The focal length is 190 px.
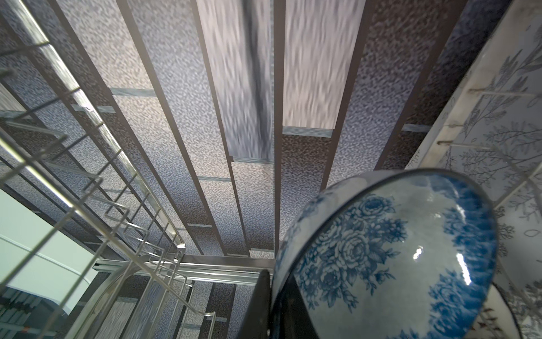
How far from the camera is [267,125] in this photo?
11.87 inches

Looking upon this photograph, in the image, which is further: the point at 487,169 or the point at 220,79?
the point at 220,79

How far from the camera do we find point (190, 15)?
0.218 meters

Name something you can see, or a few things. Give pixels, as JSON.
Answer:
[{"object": "blue floral bowl", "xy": [395, 258]}]

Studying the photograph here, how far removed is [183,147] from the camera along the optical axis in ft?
1.152

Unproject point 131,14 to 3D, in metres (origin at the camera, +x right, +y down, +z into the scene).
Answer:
(-0.167, -0.171, 0.223)

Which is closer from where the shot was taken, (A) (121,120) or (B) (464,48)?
(B) (464,48)

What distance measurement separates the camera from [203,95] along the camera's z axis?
0.916 ft

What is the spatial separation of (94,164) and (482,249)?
58.6 cm

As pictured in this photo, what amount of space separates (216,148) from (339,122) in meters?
0.215

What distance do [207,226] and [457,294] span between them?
1.723ft

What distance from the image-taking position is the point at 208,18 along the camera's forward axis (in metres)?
0.218

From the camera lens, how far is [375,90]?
24.9 cm

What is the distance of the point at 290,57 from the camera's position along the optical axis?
0.235 metres

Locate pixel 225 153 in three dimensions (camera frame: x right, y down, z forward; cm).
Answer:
(-8.8, -3.0, 34.9)

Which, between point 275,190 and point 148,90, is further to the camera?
point 275,190

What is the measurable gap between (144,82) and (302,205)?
35.2 cm

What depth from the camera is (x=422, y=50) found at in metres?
0.215
